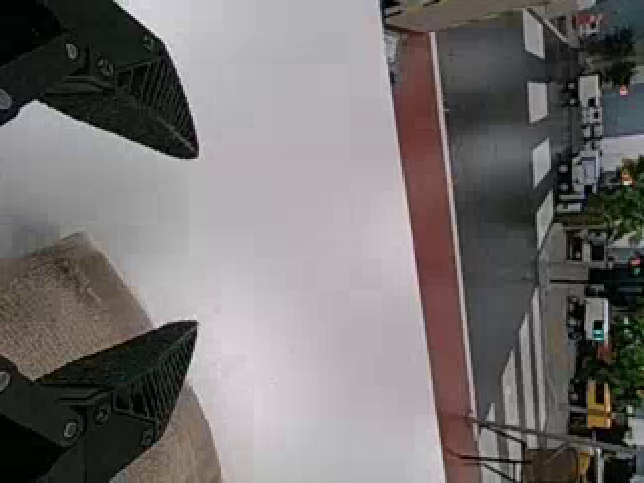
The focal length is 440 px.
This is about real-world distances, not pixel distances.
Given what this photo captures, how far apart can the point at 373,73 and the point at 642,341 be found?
11512 millimetres

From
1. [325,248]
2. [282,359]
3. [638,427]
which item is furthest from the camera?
[638,427]

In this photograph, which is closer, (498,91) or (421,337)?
(421,337)

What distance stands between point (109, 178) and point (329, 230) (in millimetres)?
184

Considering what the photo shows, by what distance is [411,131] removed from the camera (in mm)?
2585

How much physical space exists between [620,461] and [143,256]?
9.24m

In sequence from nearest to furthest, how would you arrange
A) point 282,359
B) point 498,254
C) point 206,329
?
point 206,329 → point 282,359 → point 498,254

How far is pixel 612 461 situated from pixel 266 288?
892.5 cm

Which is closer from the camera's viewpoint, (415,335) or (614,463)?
(415,335)

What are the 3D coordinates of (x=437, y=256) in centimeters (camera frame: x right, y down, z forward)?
(79.4, 10.3, 293.2)

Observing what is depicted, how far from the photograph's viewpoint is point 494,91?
4182mm

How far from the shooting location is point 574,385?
327.79 inches

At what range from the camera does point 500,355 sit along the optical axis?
4.18 metres

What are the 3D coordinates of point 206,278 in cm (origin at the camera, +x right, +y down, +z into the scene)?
(-6.8, 2.2, 26.7)

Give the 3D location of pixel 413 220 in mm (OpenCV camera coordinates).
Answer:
(557, -129, 2608)

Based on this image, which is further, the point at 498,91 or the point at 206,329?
the point at 498,91

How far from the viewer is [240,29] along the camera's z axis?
288 millimetres

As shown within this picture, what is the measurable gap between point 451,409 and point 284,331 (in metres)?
3.18

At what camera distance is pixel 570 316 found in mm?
8179

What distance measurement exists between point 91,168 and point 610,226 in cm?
907.9

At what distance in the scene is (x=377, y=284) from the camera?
0.43 m

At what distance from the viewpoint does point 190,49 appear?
0.841ft

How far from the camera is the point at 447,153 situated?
3088 millimetres
